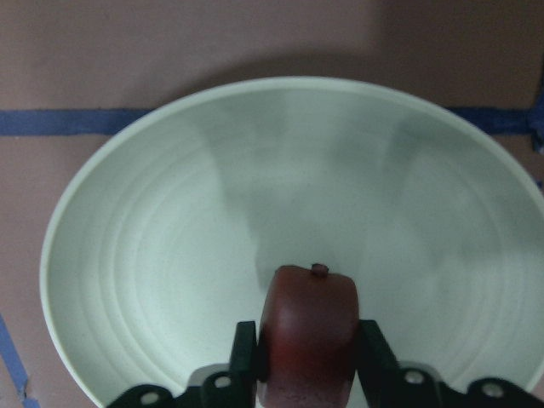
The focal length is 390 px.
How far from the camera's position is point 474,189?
0.452 ft

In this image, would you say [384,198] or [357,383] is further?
[357,383]

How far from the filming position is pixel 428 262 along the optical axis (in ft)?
0.531

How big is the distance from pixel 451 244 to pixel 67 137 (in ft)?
0.516

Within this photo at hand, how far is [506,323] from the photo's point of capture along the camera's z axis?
6.15 inches

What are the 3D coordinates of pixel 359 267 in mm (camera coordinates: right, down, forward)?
(37, 27, 166)

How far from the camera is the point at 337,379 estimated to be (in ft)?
0.461

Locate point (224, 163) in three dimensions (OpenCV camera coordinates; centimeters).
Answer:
(-1.8, -1.5, 14.8)

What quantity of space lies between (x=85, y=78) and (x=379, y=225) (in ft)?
0.408

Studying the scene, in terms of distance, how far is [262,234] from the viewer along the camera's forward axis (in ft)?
0.538

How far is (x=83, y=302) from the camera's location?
6.52 inches

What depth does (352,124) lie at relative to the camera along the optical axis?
0.133 m

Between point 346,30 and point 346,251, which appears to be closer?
point 346,30

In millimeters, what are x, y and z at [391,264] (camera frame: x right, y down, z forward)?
(50, 25, 164)

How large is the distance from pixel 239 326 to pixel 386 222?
7.0cm

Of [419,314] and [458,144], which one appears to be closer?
[458,144]

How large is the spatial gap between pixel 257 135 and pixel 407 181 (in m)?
0.058

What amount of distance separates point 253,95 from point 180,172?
4.5cm

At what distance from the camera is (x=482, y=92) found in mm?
138

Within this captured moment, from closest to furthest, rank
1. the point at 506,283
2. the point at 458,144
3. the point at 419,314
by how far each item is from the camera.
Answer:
the point at 458,144, the point at 506,283, the point at 419,314

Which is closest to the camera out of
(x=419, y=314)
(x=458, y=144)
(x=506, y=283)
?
(x=458, y=144)

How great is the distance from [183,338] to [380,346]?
3.88 inches

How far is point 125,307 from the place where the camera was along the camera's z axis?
0.582ft
